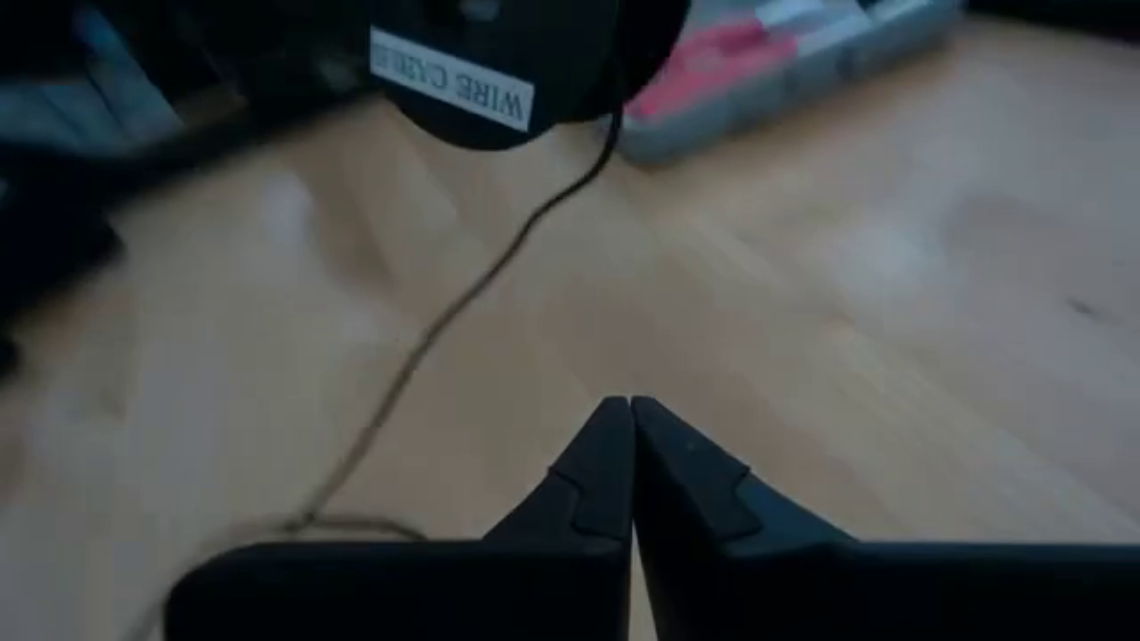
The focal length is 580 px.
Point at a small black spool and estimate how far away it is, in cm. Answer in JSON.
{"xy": [553, 43], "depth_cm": 9.8}
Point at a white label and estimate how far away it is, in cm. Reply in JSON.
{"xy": [460, 82], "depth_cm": 10.8}
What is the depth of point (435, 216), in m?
0.31
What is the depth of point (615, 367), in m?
0.20
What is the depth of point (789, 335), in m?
0.20
